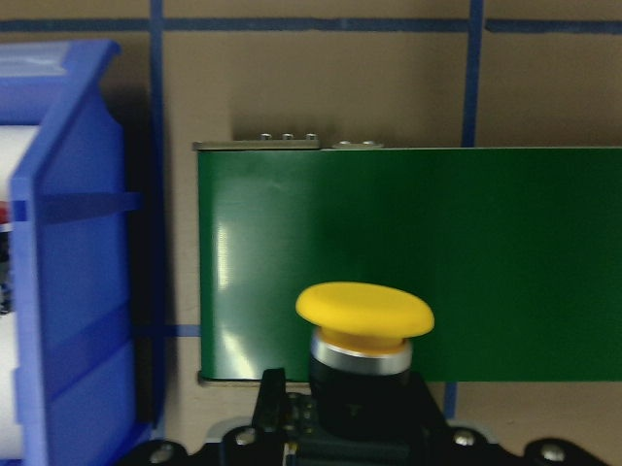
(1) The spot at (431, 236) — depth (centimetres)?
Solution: Approximately 28.6 cm.
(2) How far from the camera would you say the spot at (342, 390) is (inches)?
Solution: Looks like 5.5 in.
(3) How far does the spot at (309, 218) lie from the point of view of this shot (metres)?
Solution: Close to 0.285 m.
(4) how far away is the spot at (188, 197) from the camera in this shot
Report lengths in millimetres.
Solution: About 353 mm.
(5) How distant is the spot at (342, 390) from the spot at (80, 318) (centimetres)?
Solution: I get 20.5 cm.
